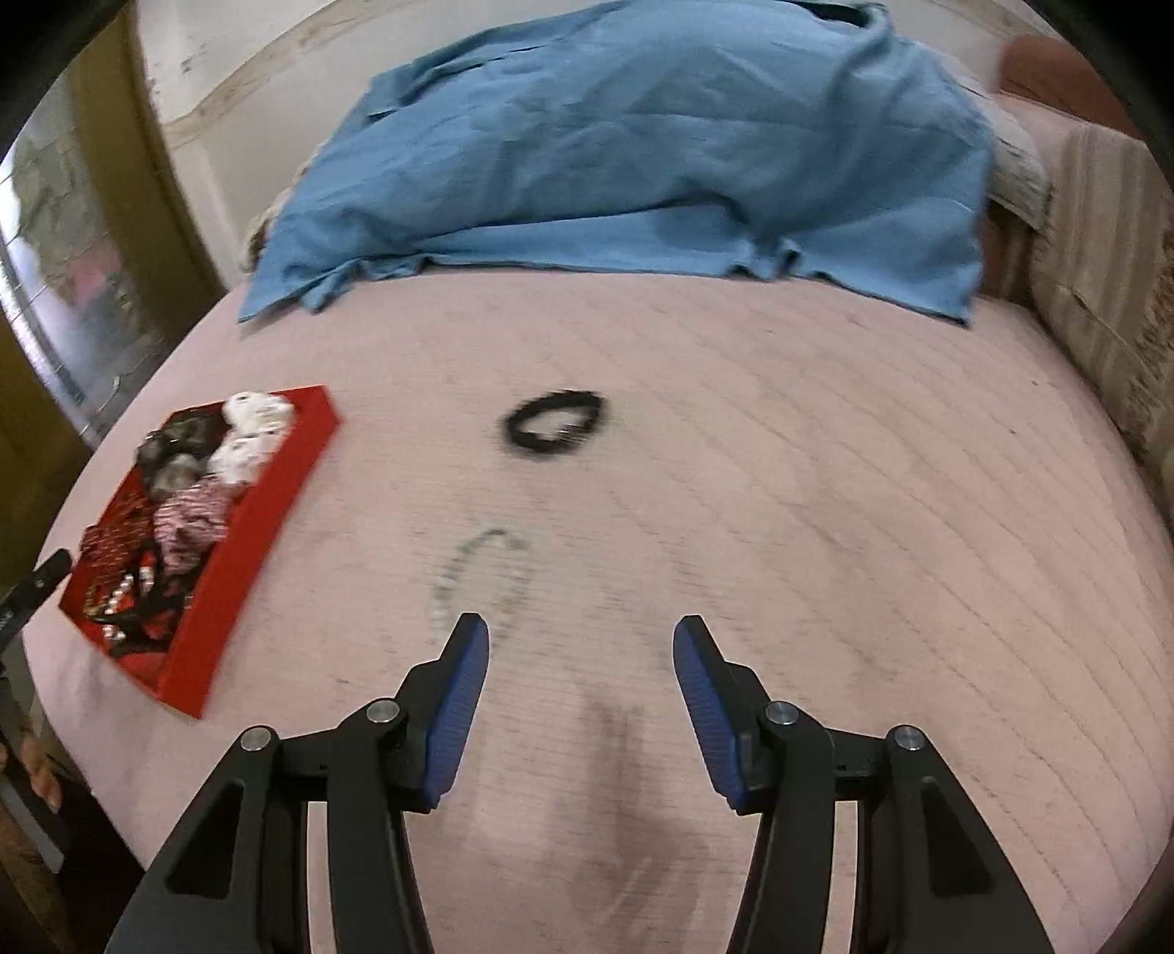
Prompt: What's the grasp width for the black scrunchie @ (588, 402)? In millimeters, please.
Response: around 58 millimetres

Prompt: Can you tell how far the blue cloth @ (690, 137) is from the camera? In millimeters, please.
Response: around 323 millimetres

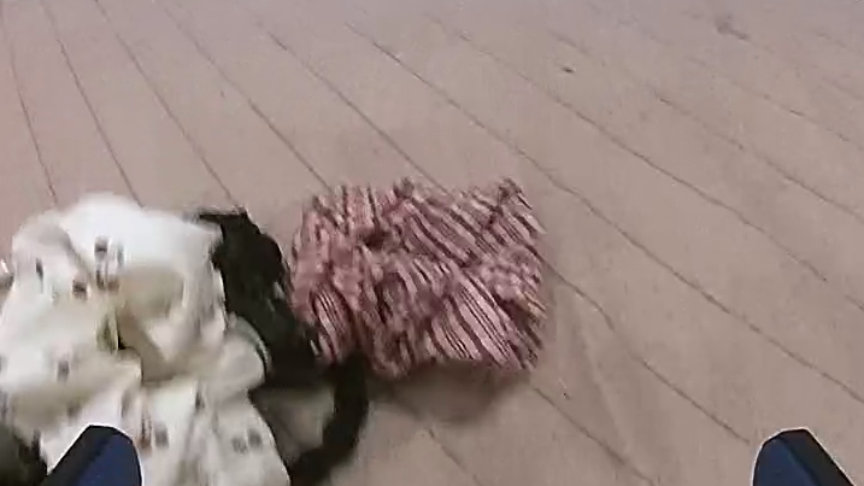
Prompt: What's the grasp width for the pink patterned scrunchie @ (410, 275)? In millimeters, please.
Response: around 77 millimetres

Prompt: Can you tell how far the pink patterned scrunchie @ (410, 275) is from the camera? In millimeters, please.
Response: around 210 millimetres

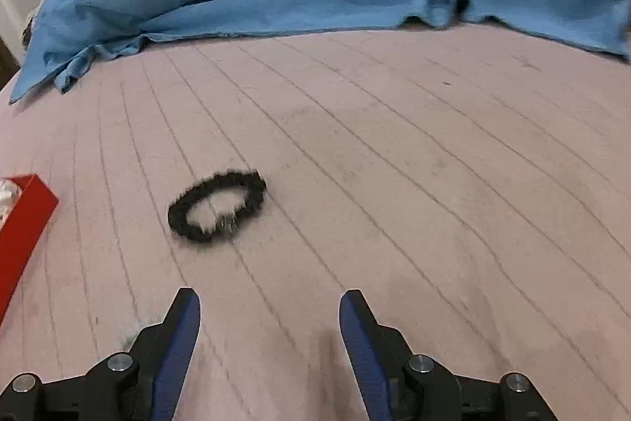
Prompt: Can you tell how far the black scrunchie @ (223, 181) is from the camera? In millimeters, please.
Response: around 210 millimetres

